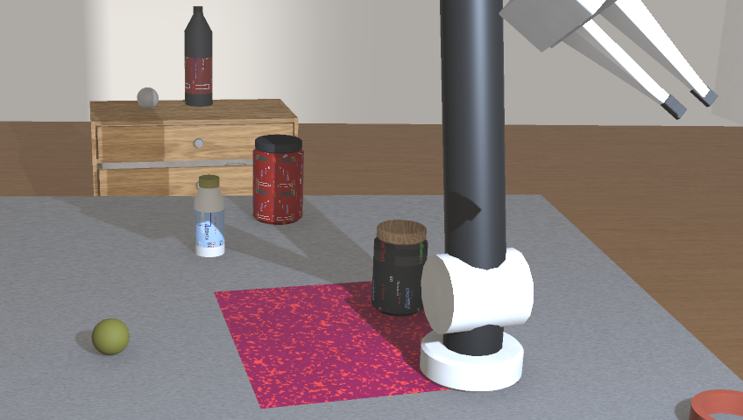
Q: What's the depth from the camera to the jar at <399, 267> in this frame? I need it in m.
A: 1.33
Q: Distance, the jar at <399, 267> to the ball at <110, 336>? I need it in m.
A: 0.37
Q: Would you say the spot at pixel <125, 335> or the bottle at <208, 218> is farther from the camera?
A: bottle at <208, 218>
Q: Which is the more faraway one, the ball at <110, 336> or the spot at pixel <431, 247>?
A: spot at pixel <431, 247>
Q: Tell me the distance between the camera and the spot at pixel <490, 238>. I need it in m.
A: 1.14
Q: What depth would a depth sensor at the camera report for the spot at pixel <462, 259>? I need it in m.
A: 1.15
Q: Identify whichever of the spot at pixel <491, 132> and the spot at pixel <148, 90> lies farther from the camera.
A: spot at pixel <148, 90>
